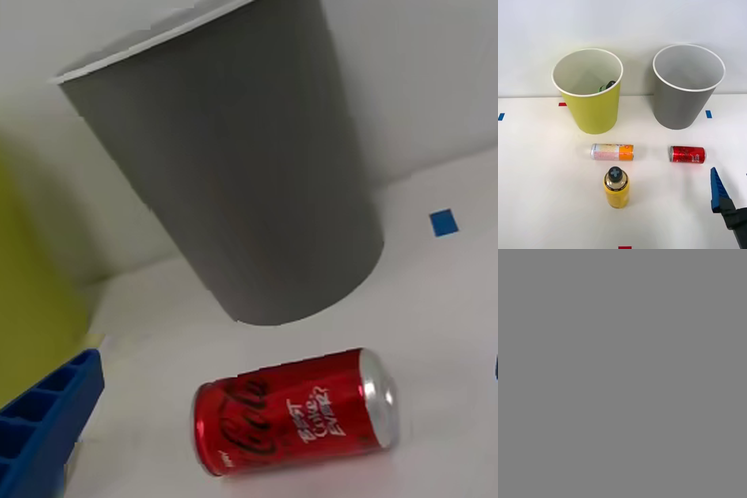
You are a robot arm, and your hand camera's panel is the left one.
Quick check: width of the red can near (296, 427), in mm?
about 54 millimeters
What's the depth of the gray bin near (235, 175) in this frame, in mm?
about 347 millimeters
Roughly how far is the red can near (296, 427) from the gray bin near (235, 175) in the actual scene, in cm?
about 15.8 centimeters
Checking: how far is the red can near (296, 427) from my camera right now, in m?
about 0.272 meters
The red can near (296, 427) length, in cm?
about 11.6 centimeters
